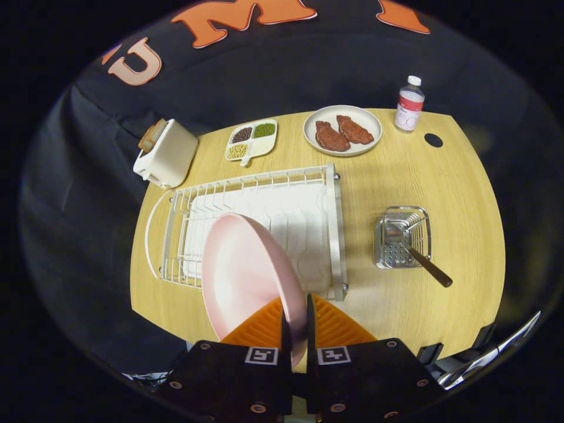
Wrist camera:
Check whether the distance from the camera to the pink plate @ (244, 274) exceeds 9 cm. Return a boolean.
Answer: True
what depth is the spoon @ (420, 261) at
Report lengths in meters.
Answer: 0.188 m.
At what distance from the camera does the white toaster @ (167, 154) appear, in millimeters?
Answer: 460 mm.
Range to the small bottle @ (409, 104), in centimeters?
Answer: 28.5 cm.
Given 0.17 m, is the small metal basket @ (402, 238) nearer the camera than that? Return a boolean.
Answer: False
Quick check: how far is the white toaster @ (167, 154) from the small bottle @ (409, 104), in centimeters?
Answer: 63.1 cm.
